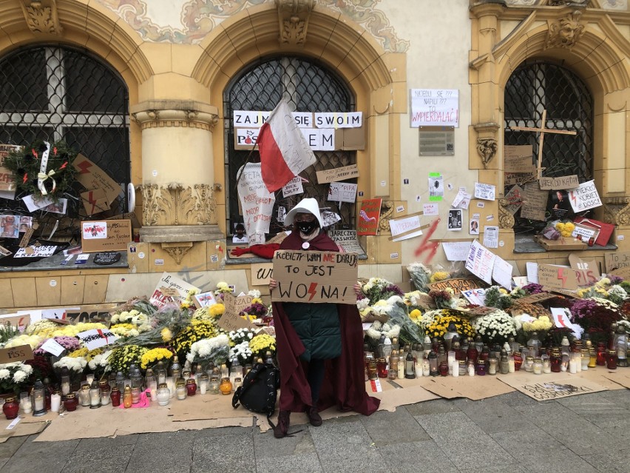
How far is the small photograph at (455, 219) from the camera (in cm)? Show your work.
Edges: (454, 208), (454, 231)
Real size ≈ 38.5 cm
Size in the image = 231 − 208 = 23 px
Focal length ≈ 450 px
Distance = focal length × real size / size in the image = 450 × 38.5 / 23 = 753.3 cm
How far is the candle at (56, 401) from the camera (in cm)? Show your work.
Edges: (55, 393), (55, 412)
Real size ≈ 17.8 cm
Size in the image = 412 − 393 = 19 px
Distance = focal length × real size / size in the image = 450 × 17.8 / 19 = 421.6 cm
